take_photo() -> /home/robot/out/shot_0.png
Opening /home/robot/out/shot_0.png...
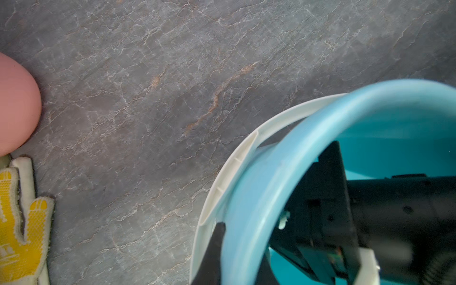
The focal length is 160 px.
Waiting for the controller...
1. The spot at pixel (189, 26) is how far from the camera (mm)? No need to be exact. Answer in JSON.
{"estimate_mm": 294}
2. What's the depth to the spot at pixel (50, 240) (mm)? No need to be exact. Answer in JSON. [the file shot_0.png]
{"estimate_mm": 266}
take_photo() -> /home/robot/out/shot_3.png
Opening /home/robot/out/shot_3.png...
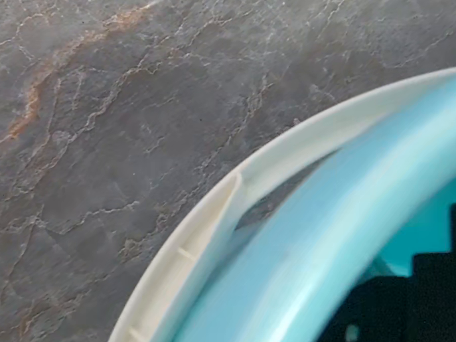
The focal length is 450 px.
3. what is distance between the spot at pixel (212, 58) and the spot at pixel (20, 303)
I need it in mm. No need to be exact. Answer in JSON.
{"estimate_mm": 176}
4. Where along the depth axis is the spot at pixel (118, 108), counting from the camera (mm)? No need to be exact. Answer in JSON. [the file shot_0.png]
{"estimate_mm": 283}
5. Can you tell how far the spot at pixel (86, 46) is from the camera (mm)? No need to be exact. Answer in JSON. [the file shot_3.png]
{"estimate_mm": 262}
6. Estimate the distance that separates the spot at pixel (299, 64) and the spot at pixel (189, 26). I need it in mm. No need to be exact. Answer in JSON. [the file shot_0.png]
{"estimate_mm": 210}
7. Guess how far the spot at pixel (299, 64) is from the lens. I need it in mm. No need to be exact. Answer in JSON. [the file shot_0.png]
{"estimate_mm": 284}
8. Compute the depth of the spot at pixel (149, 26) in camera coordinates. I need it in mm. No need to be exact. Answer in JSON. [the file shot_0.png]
{"estimate_mm": 295}
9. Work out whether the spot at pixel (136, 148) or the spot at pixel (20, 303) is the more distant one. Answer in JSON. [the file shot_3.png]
{"estimate": "spot at pixel (136, 148)"}
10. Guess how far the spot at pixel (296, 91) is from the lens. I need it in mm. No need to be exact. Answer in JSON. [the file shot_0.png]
{"estimate_mm": 280}
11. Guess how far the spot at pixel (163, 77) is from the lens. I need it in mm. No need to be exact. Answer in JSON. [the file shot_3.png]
{"estimate_mm": 272}
